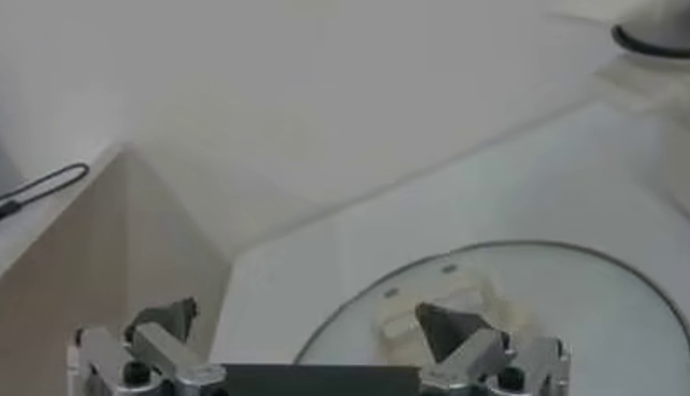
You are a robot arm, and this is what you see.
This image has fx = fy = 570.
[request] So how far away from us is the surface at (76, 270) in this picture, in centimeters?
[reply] 72.5 centimeters
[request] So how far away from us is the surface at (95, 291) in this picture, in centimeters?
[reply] 73.9 centimeters
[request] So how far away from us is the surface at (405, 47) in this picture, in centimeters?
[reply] 64.2 centimeters
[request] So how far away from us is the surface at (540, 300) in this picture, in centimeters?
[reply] 44.0 centimeters
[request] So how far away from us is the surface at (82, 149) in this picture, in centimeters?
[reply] 67.1 centimeters
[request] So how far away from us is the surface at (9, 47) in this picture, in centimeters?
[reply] 62.0 centimeters
